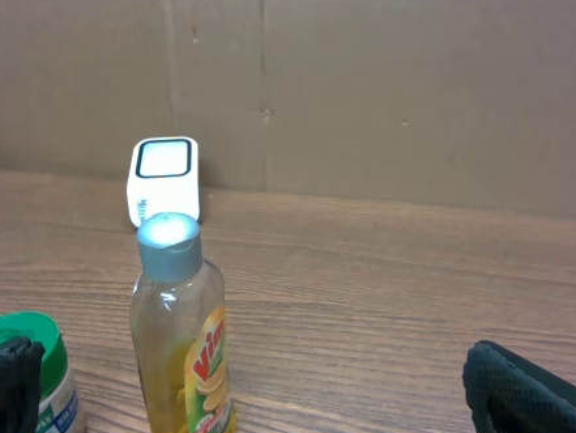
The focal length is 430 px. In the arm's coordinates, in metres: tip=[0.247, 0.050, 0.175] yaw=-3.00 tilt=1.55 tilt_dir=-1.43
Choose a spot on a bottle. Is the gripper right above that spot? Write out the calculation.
Bottle: pixel (178, 309)
Where the gripper would land: below the picture
Gap right in the picture ≈ -0.044 m
Gap up in the picture ≈ 0.097 m
Picture right, in the arm's axes = (cos(yaw), sin(yaw)) = (cos(-3.00), sin(-3.00)) = (-0.990, -0.141)
Picture up, in the arm's axes = (-sin(yaw), cos(yaw)) = (0.141, -0.990)
Move = gap right × picture right + gap up × picture up = -0.044 × (-0.990, -0.141) + 0.097 × (0.141, -0.990) = (0.057, -0.090) m
Goal = tip + move = (0.247, 0.050) + (0.057, -0.090) = (0.304, -0.040) m
Length of the move = √(0.057² + (-0.090)²) = 0.107 m
Lined up (within 0.02 m)? 0.107 ≥ 0.02, so no
